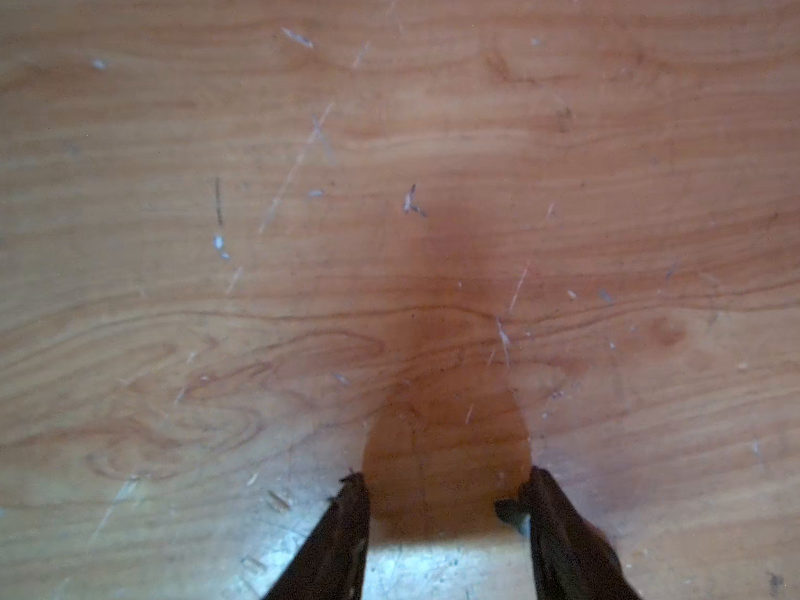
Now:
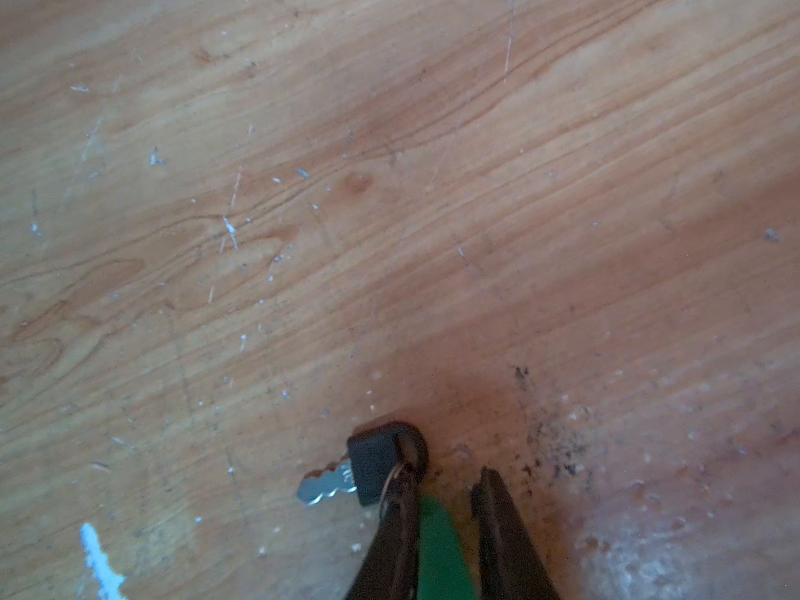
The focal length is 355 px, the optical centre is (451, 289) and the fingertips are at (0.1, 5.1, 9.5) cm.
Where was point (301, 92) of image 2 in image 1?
[624, 183]
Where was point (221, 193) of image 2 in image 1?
[498, 288]
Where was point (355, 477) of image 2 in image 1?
out of view
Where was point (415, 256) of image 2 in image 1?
[709, 438]
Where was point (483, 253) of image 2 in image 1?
[776, 456]
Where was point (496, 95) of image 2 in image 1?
out of view
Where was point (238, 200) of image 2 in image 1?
[519, 305]
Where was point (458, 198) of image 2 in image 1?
[769, 387]
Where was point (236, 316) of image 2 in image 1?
[496, 448]
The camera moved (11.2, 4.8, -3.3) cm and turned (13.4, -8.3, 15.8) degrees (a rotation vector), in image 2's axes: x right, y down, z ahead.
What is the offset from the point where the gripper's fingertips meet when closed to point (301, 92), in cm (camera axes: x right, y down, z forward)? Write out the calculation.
In image 1: (624, 183)
Lens distortion: small
With the camera's turn undone = (624, 183) rotated by (-13.4, 8.3, -15.8) degrees = (654, 213)
Disparity in x = 654 - 301 = 353 px
Pixels from centre = 654 - 451 = 203 px
Depth = (focal length * move right - pixels from centre * move ahead) / disparity = (355 * 11.2 - 203 * (-3.3)) / 353 = (3976 - (-669.9)) / 353 = 4645.9 / 353 = 13.2 cm
Right of the camera ~ -5.6 cm
Down from the camera ~ -6.8 cm
From the fingertips = (right, down, depth) - fingertips = (-5.6, -6.8, 13.2) - (0.1, 5.1, 9.5) = (-5.7, -11.9, 3.7) cm
Is that point where the fingertips would close? no
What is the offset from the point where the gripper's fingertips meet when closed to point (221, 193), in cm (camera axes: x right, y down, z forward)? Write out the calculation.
In image 1: (498, 288)
Lens distortion: small
With the camera's turn undone = (498, 288) rotated by (-13.4, 8.3, -15.8) degrees = (563, 352)
Disparity in x = 563 - 221 = 342 px
Pixels from centre = 563 - 451 = 112 px
Depth = (focal length * move right - pixels from centre * move ahead) / disparity = (355 * 11.2 - 112 * (-3.3)) / 342 = (3976 - (-369.6)) / 342 = 4345.6 / 342 = 12.7 cm
Right of the camera ~ -8.3 cm
Down from the camera ~ -3.2 cm
From the fingertips = (right, down, depth) - fingertips = (-8.3, -3.2, 12.7) - (0.1, 5.1, 9.5) = (-8.4, -8.3, 3.2) cm
Is that point where the fingertips would close? no
